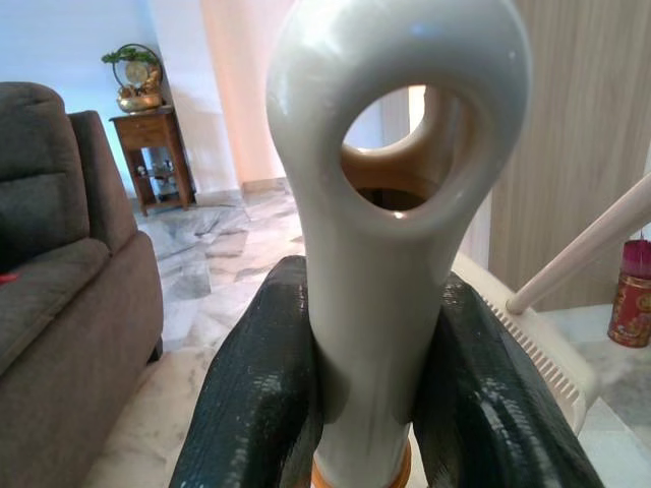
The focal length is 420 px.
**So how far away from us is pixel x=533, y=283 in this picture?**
42.6 centimeters.

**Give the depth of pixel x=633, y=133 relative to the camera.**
111.7 centimeters.

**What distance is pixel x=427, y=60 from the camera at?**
6.3 centimeters.

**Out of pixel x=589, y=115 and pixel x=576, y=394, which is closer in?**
Pixel x=576, y=394.

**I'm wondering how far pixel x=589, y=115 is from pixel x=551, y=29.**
25.1 centimeters.

